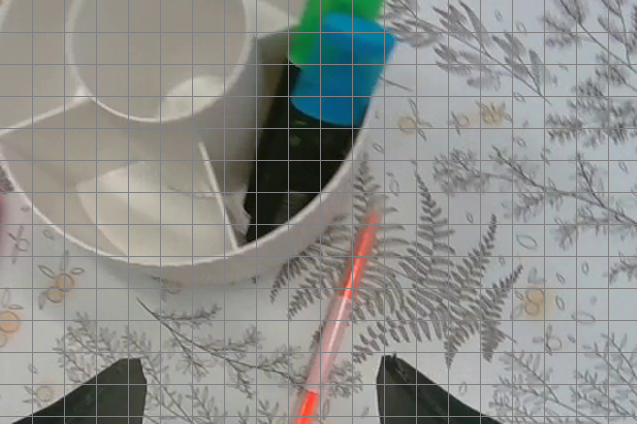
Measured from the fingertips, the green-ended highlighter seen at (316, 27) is 127 millimeters away.
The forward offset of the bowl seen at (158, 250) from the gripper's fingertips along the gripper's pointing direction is 121 millimeters.
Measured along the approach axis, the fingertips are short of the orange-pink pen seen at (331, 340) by 89 millimeters.
